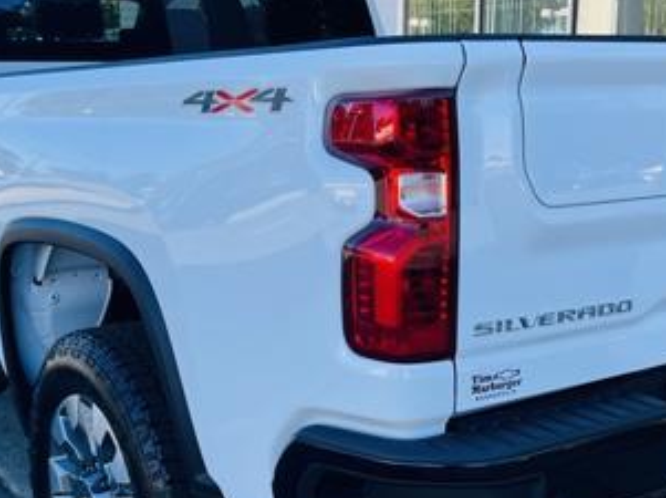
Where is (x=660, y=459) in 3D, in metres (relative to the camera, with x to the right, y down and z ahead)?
(0.71, 0.45, 2.40)

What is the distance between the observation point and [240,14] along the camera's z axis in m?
4.61

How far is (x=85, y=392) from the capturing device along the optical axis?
301cm

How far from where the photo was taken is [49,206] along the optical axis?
3.13 m

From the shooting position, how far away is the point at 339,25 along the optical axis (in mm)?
4901

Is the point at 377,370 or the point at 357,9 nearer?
the point at 377,370

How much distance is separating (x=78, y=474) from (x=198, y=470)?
68 centimetres

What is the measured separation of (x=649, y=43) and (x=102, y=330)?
1.57m

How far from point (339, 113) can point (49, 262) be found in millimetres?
1581

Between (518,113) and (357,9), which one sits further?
(357,9)

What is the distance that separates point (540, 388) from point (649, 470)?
31 cm

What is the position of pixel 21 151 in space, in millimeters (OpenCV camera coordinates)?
(-898, -279, 3271)

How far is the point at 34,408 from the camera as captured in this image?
3.30 m

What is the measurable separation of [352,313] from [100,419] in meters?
1.13

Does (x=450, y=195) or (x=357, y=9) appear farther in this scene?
(x=357, y=9)

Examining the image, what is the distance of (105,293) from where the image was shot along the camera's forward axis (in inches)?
141

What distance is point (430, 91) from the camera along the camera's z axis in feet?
6.98

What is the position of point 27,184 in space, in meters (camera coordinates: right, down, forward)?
(-0.87, -0.18, 3.24)

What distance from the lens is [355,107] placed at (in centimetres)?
216

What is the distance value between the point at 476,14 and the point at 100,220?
1144 cm

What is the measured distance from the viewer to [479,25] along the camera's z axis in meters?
13.7
